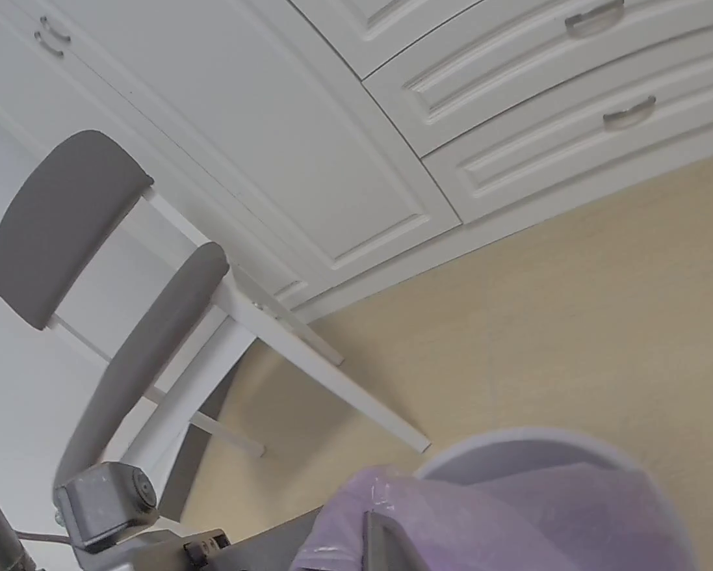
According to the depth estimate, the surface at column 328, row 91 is fifty-nine centimetres from the camera.
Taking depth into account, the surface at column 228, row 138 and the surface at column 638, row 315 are eighty-two centimetres apart.
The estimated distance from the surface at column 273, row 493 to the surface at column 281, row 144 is seventy-seven centimetres.
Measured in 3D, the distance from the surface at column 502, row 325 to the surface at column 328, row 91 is fifty-three centimetres.
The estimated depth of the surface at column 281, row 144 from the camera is sixty-eight centimetres.
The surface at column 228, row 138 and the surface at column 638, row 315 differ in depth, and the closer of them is the surface at column 638, row 315.
